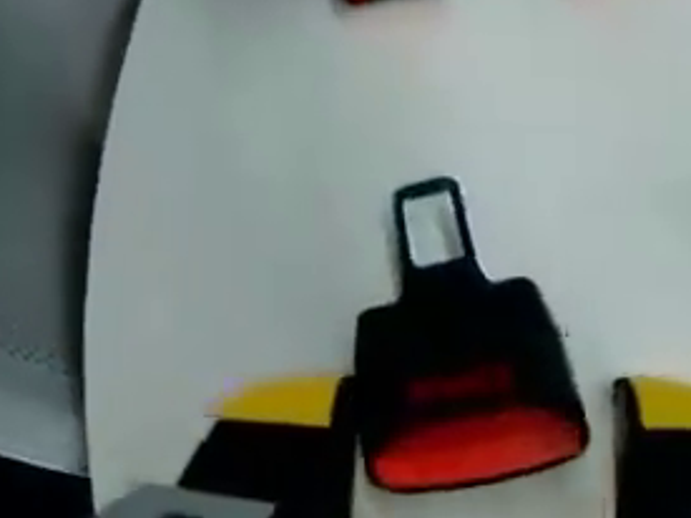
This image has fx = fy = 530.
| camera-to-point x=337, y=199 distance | 18 cm. |
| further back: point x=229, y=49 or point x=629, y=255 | Point x=229, y=49. |
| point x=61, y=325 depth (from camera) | 19 cm. |
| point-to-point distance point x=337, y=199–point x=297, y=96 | 6 cm. |
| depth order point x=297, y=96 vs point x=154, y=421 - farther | Point x=297, y=96. |
